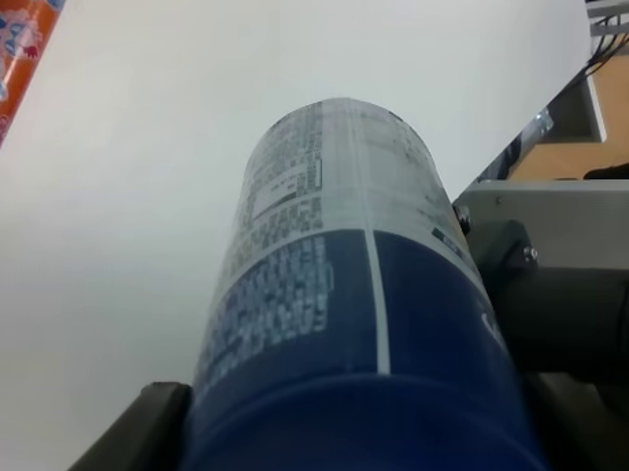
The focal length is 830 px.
### Say which is more distant from the camera: the point at column 106, row 144 or the bottle located at column 341, row 326.
The more distant is the point at column 106, row 144.

### Say which is more distant from the camera: the point at column 532, row 67 or the point at column 48, row 125.
The more distant is the point at column 532, row 67.

### Say which is more distant from the camera: the point at column 43, row 414 or the point at column 191, row 419.
The more distant is the point at column 43, row 414.

### What distance separates the point at column 228, row 349 from the camera?
The depth is 0.099 m.

### Let me know the depth of the point at column 500, row 419.
Approximately 0.088 m.

### What's the distance between the point at column 43, row 414 and the bottle located at column 341, row 326?
Close to 0.302 m.

